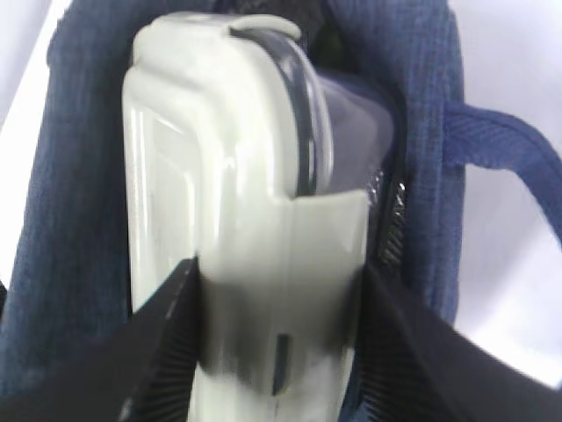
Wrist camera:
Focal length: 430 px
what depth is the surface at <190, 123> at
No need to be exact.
It's 11 centimetres away.
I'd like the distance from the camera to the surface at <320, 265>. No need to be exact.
I'd estimate 10 centimetres.
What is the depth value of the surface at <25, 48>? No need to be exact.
Somewhere near 58 centimetres.
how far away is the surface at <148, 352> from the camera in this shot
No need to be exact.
7 centimetres.
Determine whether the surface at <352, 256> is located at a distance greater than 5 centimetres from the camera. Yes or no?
Yes.
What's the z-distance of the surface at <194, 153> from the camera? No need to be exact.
Close to 11 centimetres.
